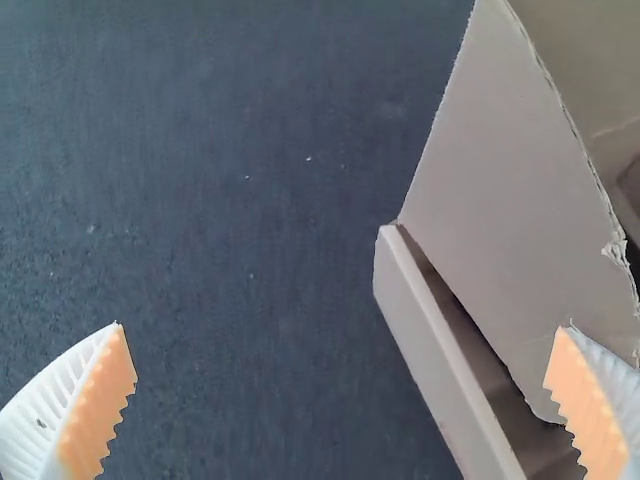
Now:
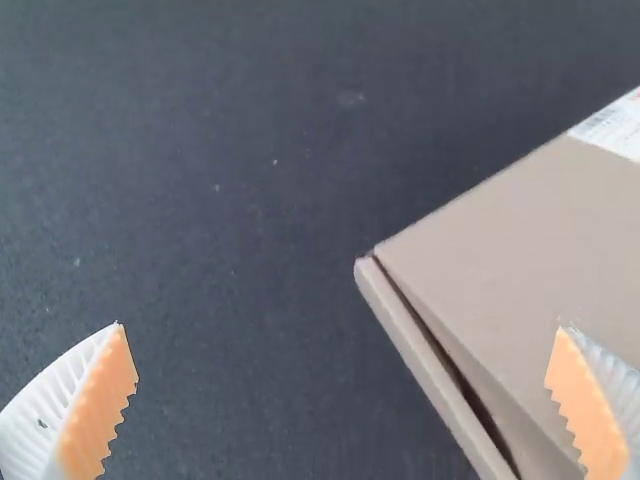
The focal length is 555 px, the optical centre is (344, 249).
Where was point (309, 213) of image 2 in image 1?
[338, 225]
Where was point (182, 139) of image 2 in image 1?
[219, 133]
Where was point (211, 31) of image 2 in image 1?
[262, 32]
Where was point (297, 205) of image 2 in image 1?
[327, 216]
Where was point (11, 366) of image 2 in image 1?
[7, 334]
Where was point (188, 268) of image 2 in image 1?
[207, 263]
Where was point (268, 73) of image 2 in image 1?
[314, 82]
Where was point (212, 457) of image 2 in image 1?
[204, 457]
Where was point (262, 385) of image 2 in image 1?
[266, 391]
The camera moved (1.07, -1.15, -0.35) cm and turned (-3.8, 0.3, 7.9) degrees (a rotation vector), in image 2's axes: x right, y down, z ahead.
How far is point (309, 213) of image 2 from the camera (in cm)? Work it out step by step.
Match in image 1: (338, 225)
Lens distortion: small
With the camera's turn undone = (338, 225) rotated by (3.8, -0.3, -7.9) degrees = (329, 189)
Shift in y = 189 - 213 = -24 px
Pixels from centre = 189 - 249 = -60 px
Depth = (focal length * move down - pixels from centre * move ahead) / shift = (555 * (-1.15) - (-60) * (-0.35)) / (-24) = (-638.25 - 21) / (-24) = -659.25 / (-24) = 27.5 cm
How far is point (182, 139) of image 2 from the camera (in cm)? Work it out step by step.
Match in image 1: (219, 133)
Lens distortion: too large to triangulate
Depth by eye ~ 29.4 cm
